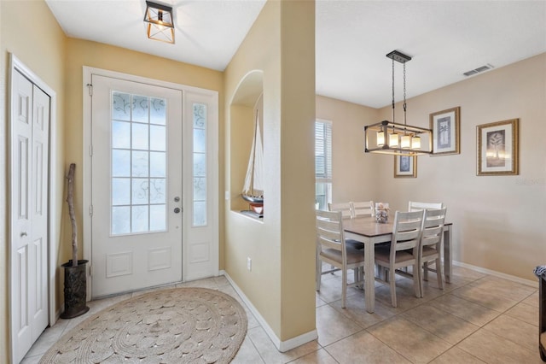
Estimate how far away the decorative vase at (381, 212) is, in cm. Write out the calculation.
Endpoints: (382, 202), (382, 223)
True size ≈ 26.1 cm
Apparent size = 223 - 202 = 21 px
Focal length ≈ 230 px
Distance = focal length · true size / apparent size = 230 · 26.1 / 21 = 285.9 cm
